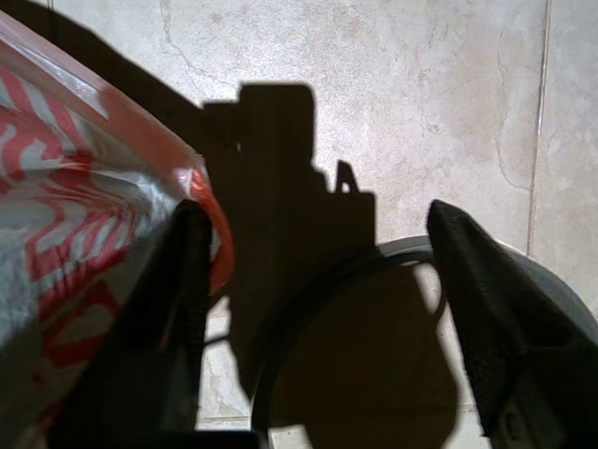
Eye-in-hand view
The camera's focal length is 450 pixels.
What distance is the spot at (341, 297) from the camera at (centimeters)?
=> 30.3
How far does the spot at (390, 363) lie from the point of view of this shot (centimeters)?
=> 31.4
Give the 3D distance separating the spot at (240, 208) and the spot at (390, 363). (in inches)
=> 5.9
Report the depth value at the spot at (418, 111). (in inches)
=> 11.2
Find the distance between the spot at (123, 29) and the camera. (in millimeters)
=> 263
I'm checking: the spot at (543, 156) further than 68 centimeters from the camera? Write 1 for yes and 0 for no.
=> 0
